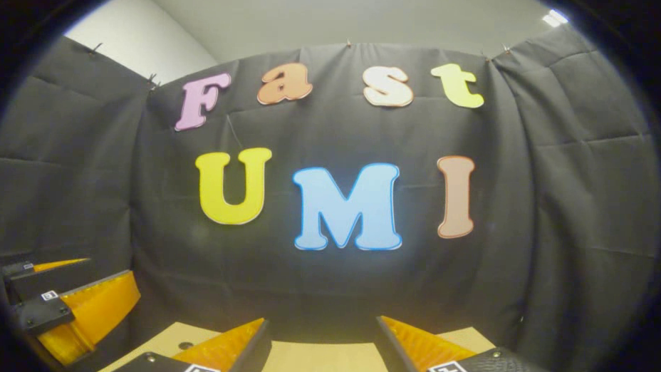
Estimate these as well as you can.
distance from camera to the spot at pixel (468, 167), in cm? around 74.7cm
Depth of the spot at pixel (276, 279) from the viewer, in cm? around 72.3cm
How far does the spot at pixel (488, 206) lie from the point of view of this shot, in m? around 0.718m
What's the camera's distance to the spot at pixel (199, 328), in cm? around 58.1cm
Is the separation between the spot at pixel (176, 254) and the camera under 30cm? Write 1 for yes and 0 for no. 0
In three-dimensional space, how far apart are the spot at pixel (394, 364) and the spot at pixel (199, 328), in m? around 0.871m
